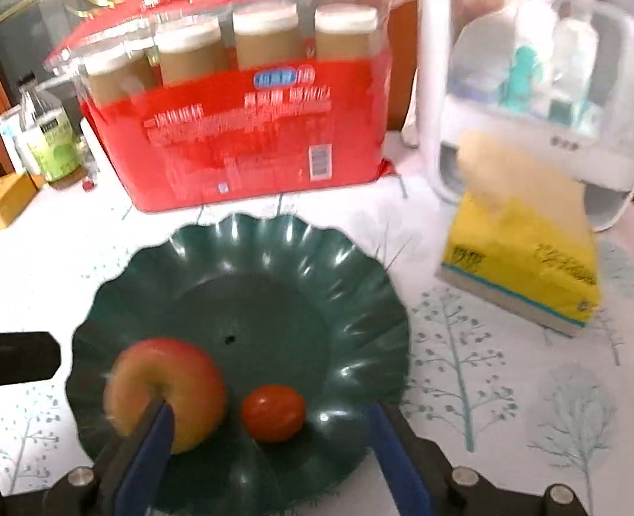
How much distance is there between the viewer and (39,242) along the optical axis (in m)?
0.36

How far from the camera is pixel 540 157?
26.6cm

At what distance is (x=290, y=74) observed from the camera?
27.4cm

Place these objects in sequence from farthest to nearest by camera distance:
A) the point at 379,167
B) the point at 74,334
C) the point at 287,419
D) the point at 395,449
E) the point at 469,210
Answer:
the point at 379,167 > the point at 469,210 > the point at 74,334 > the point at 287,419 > the point at 395,449

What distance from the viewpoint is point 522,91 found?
31.4 cm

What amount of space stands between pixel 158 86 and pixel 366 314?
264mm

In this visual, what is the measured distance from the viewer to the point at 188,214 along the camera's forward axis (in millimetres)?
366

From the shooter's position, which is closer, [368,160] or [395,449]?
[395,449]

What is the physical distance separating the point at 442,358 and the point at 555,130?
225mm

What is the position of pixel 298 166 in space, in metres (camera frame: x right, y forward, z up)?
(-0.017, 0.350, 0.092)

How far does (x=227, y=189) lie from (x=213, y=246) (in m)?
0.08

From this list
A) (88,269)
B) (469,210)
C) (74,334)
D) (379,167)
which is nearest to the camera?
(74,334)

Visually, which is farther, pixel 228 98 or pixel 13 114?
pixel 13 114

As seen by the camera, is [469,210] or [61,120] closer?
[469,210]

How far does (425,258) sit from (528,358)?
0.12 metres

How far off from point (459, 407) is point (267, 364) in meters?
0.13

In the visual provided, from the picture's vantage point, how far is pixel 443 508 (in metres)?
0.06

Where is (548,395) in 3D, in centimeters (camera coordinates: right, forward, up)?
(17.1, 20.6, -8.9)

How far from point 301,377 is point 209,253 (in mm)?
139

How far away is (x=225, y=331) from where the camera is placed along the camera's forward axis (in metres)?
0.25

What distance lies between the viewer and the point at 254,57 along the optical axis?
0.870ft

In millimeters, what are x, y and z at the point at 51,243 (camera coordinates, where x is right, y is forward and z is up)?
(-324, 357, 29)

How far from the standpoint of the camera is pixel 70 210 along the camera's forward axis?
407mm
